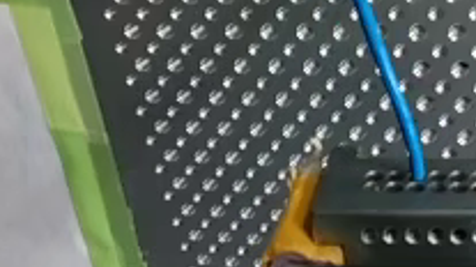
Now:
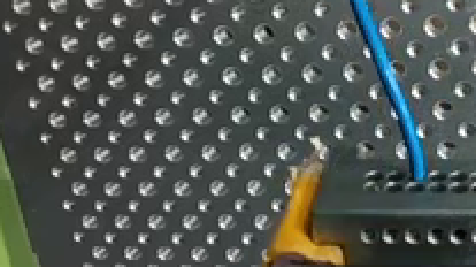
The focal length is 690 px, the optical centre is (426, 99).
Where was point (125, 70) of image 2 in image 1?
[215, 56]
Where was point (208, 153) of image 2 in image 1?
[288, 130]
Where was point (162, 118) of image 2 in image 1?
[247, 99]
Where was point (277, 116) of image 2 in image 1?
[351, 102]
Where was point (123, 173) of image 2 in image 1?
[211, 144]
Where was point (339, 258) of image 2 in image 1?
moved
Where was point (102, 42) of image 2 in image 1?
[195, 32]
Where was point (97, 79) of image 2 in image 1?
[190, 63]
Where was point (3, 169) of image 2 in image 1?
[102, 135]
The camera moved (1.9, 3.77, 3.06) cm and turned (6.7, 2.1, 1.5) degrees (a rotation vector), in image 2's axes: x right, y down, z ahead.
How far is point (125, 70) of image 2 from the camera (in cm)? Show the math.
Match in image 1: (215, 56)
Lens distortion: small
With the camera's turn undone = (215, 56) rotated by (-6.7, -2.1, -1.5) degrees = (187, 143)
Shift in y = 143 - 70 = 73 px
Pixels from centre = 143 - 99 = 44 px
Depth = (focal length * move down - pixels from centre * move ahead) / shift = (690 * 3.77 - 44 * 3.06) / 73 = (2601.3 - 134.64) / 73 = 2466.66 / 73 = 33.8 cm
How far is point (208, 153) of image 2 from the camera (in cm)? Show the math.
Match in image 1: (288, 130)
Lens distortion: small
With the camera's turn undone = (288, 130) rotated by (-6.7, -2.1, -1.5) degrees = (262, 216)
Shift in y = 216 - 153 = 63 px
Pixels from centre = 216 - 99 = 117 px
Depth = (focal length * move down - pixels from centre * move ahead) / shift = (690 * 3.77 - 117 * 3.06) / 63 = (2601.3 - 358.02) / 63 = 2243.28 / 63 = 35.6 cm
